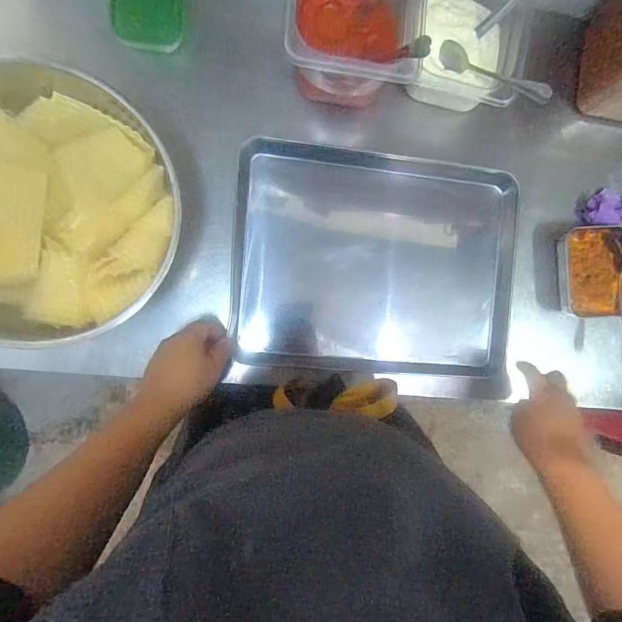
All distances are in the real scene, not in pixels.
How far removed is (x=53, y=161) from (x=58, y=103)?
66mm

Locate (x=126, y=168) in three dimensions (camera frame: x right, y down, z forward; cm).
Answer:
(-22.0, -17.2, 56.9)

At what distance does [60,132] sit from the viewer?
1.859 feet

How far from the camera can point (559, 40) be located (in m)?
0.627

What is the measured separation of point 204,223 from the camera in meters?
0.638

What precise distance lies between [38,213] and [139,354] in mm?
207

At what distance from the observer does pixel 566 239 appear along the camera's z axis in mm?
622

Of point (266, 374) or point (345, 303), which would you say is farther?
point (345, 303)

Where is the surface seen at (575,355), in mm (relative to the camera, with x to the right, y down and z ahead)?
(424, 72, 664)

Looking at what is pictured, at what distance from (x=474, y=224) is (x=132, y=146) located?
482 mm

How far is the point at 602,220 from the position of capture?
2.094ft

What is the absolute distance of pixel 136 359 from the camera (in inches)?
24.77

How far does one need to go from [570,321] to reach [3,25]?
3.154 ft

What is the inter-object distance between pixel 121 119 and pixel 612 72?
0.654 metres

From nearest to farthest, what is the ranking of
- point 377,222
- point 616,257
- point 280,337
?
1. point 616,257
2. point 377,222
3. point 280,337

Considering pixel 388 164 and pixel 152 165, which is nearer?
pixel 152 165

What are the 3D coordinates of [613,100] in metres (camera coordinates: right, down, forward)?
(0.435, -0.300, 0.607)

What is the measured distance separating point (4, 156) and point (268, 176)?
35.2cm

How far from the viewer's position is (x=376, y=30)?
0.588m

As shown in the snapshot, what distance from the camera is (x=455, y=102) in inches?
24.00

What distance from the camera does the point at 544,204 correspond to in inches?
25.70

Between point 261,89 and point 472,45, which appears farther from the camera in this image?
point 261,89

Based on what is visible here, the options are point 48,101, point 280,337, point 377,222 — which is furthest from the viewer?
point 280,337
